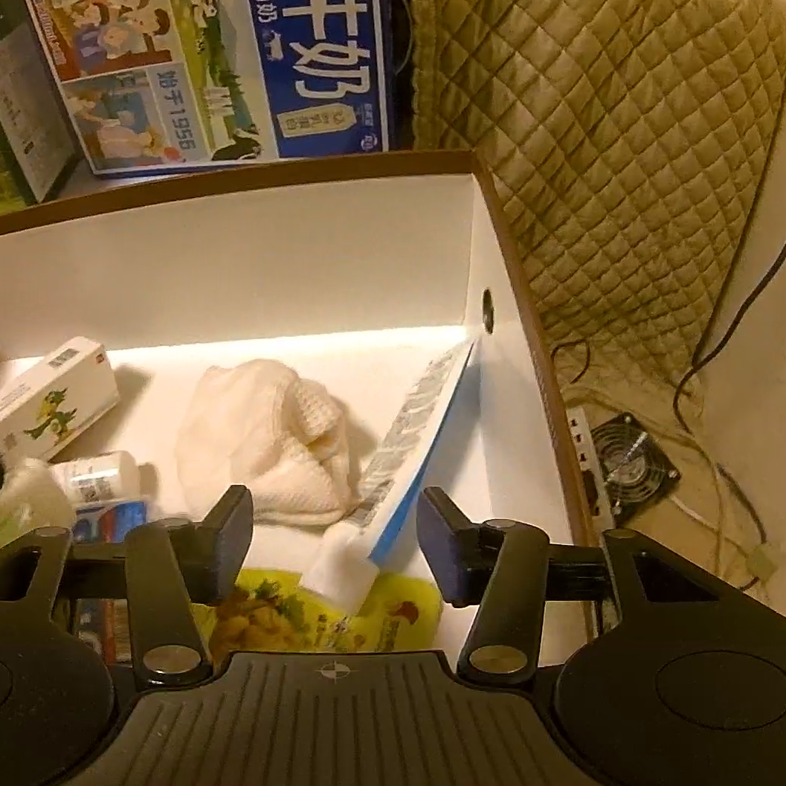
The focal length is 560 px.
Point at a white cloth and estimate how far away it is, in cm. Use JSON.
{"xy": [267, 430], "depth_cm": 22.7}
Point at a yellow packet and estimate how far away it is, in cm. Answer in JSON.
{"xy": [267, 611], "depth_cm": 21.7}
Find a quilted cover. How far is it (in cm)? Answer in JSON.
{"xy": [614, 74], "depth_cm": 39.4}
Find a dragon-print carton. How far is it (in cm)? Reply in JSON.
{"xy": [68, 390], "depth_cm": 26.9}
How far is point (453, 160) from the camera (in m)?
0.227
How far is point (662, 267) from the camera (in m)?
0.534
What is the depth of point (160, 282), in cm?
28.4
